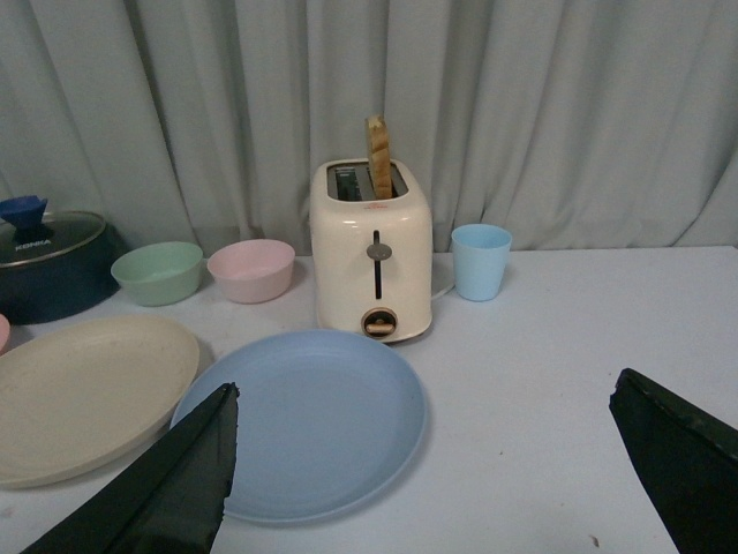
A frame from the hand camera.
**Question:** How big is the sideways gap from the hand to the blue plate at (331,404), and which way? Give it in cm. Reply in plain English.
**Answer:** 4.6 cm left, approximately.

**Question:** In the direction the fingers point, how far is the blue plate at (331,404) ahead of the jaws? Give it in cm. Reply in plain English.
**Answer:** The blue plate at (331,404): 25.7 cm.

